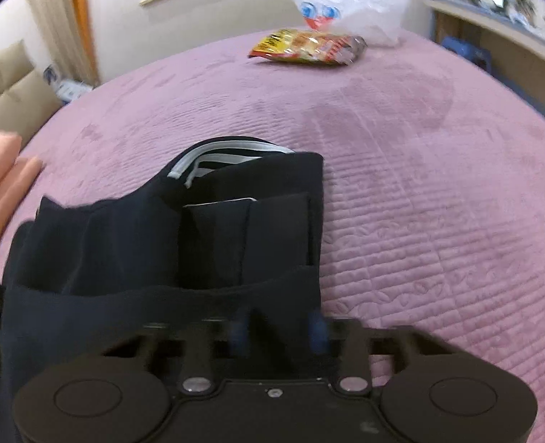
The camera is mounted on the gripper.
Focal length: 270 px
In camera coordinates, the surface at (194,67) has a depth of 0.708 meters.
The estimated depth of the surface at (122,397) from the camera is 0.045 meters.
In this image, the depth of the surface at (119,72) is roughly 1.508 meters.
